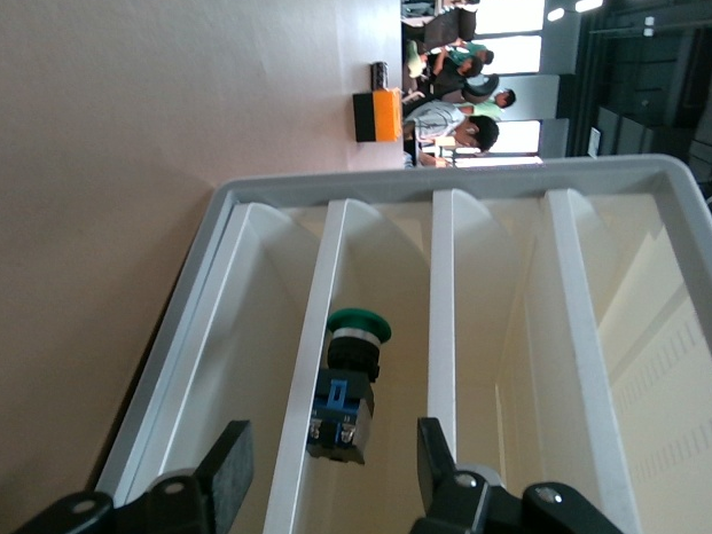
(1) At which pixel can you see the green-capped button, and how far away, in m?
Solution: x=351, y=382, 0.222 m
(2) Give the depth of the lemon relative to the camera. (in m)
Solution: lemon not found
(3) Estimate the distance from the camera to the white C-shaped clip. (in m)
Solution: not in frame
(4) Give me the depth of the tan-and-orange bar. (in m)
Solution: not in this picture
